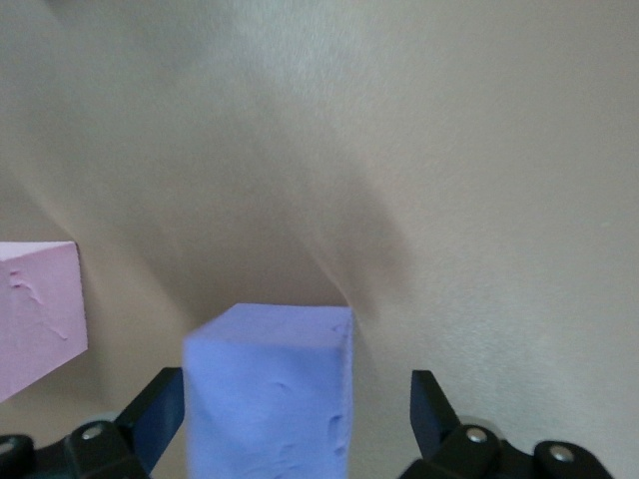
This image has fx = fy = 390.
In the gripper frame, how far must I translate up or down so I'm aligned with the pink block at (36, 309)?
30mm up.
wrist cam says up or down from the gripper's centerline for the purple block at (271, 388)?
Up.
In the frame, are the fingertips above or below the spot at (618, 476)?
Above.
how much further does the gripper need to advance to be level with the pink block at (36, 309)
17mm.
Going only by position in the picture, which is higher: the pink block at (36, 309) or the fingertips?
The pink block at (36, 309).
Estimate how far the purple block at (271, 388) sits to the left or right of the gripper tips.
9mm to the left.
